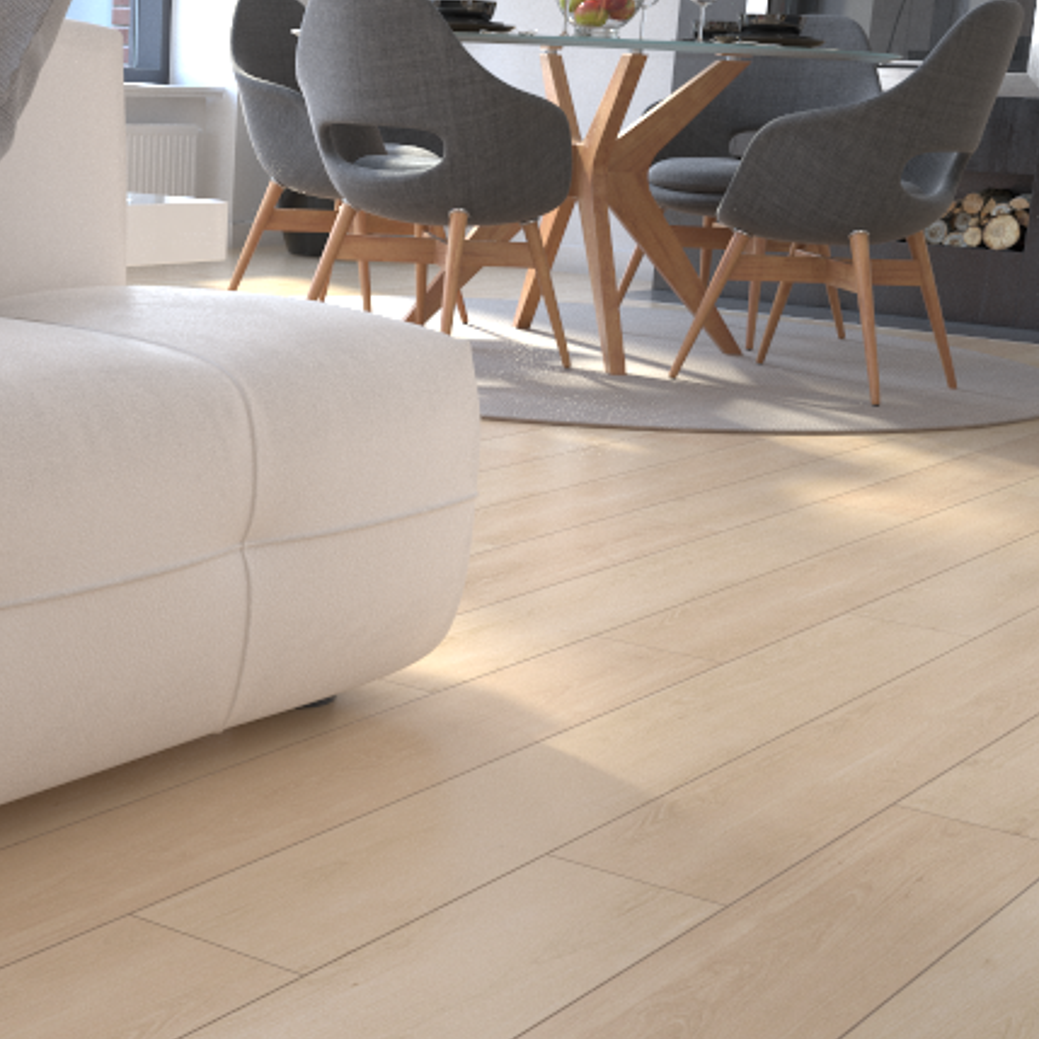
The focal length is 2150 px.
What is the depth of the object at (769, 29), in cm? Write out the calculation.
Endpoints: (702, 32), (820, 38)
True span: about 27.7 cm
Span in the image = sqrt((820 - 702)^2 + (38 - 32)^2) = 118 px
Distance = focal length * true span / span in the image = 2150 * 27.7 / 118 = 504.7 cm
